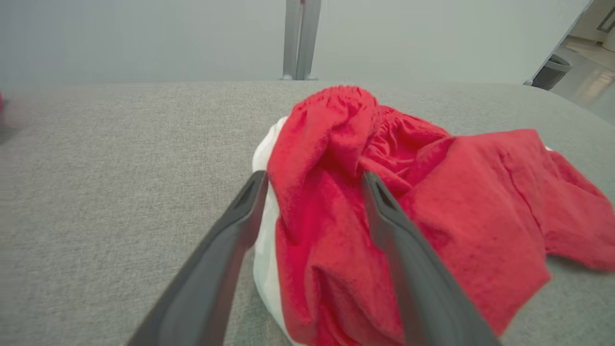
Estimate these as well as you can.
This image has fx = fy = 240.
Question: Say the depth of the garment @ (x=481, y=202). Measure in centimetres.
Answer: approximately 9.4 cm

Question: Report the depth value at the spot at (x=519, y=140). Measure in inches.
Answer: approximately 6.0 in

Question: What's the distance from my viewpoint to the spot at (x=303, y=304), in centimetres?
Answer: approximately 9.3 cm

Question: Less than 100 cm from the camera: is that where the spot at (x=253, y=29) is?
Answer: yes

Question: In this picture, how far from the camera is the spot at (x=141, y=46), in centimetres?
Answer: approximately 47.0 cm

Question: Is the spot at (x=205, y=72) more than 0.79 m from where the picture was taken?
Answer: no

